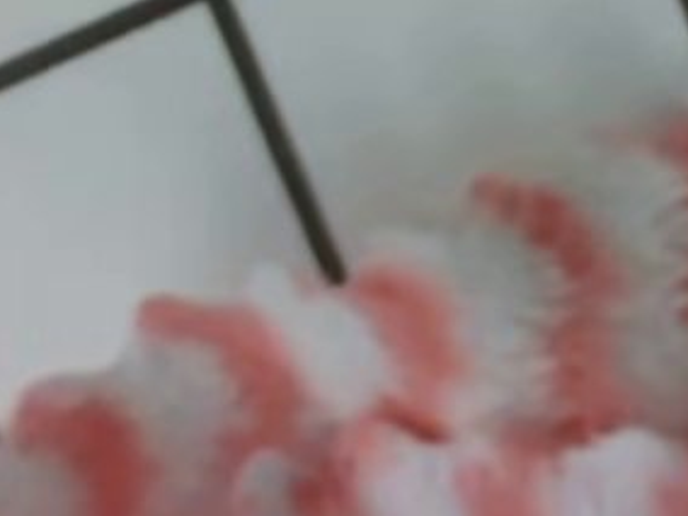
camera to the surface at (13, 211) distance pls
Roughly 146 millimeters from the viewpoint.

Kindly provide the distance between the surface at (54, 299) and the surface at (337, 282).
About 29 millimeters apart.

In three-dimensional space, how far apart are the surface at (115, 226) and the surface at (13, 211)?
About 11 millimeters apart.

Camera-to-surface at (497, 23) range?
132 millimeters, roughly.

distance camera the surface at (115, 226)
Close to 144 millimeters.

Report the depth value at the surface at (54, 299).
It's about 147 millimeters away.

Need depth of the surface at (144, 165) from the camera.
Around 142 millimeters.

